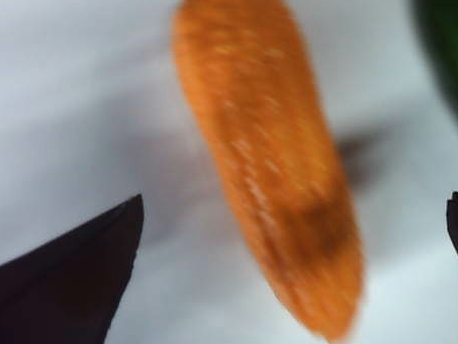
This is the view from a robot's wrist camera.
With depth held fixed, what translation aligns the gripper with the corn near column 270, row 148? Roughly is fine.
1 cm left and 1 cm up

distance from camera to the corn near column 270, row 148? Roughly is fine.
14 cm

